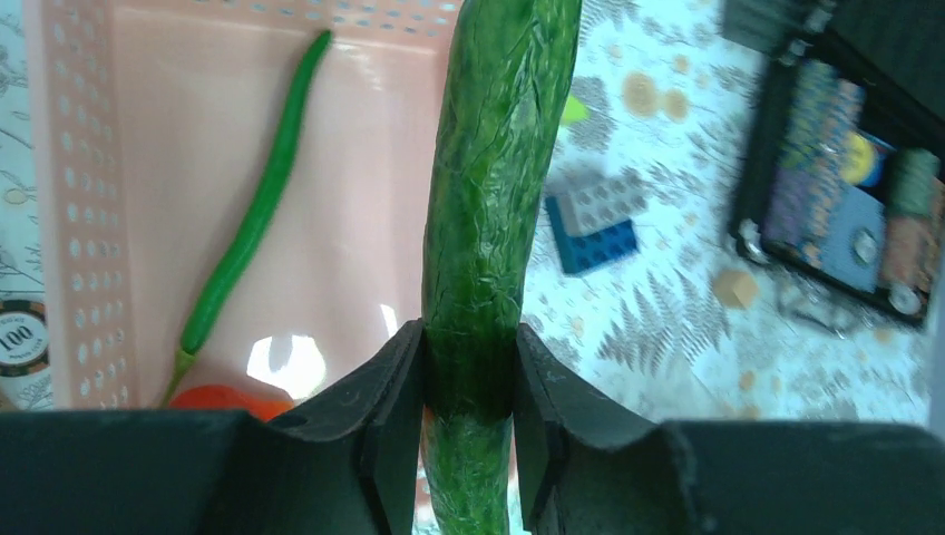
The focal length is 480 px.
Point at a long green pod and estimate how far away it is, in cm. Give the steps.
Location: (237, 256)
Edges: (182, 378), (332, 33)
Size in pixels = sqrt((332 - 182)^2 + (378 - 33)^2) = 376 px
Actual size: about 22.4 cm
Distance from the camera = focal length * actual size / size in pixels = 480 * 22.4 / 376 = 28.6 cm
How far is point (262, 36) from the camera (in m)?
0.287
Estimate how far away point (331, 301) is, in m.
0.307
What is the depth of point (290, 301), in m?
0.296
